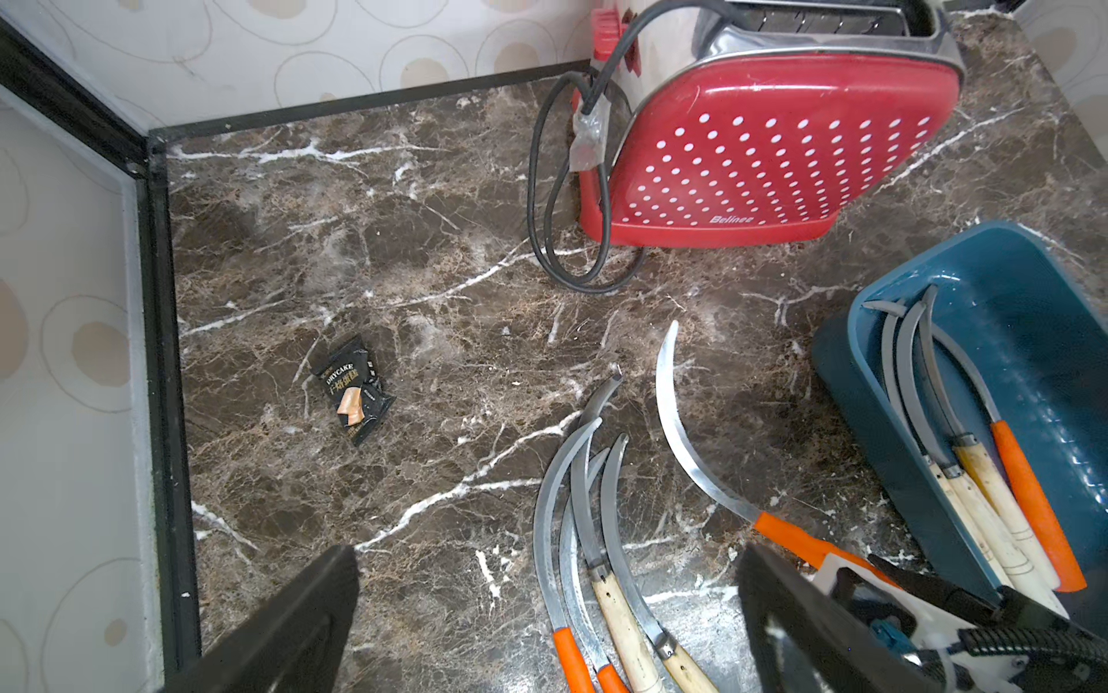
Q: Is the small black snack packet @ <352, 379> less or more of a hazard to an arm working on the left side of the view than to one on the right?
[a] more [b] less
A: a
Q: Rotating the picture 90 degrees counterclockwise, which would sit farther right, the orange handle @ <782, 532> or the small black snack packet @ <352, 379>?
[a] the small black snack packet [b] the orange handle
A: b
Q: Would the small black snack packet @ <352, 379> have to move leftward in the picture to reach its centre?
[a] yes [b] no
A: b
Q: Suppose the picture is drawn on a screen starting at its top row. Which shows up first, the orange handle or the small black snack packet @ <352, 379>?
[a] the small black snack packet [b] the orange handle
A: a
Q: Of the two sideways gaps around the orange handle, is the gap to the left border the smaller one?
[a] yes [b] no
A: b
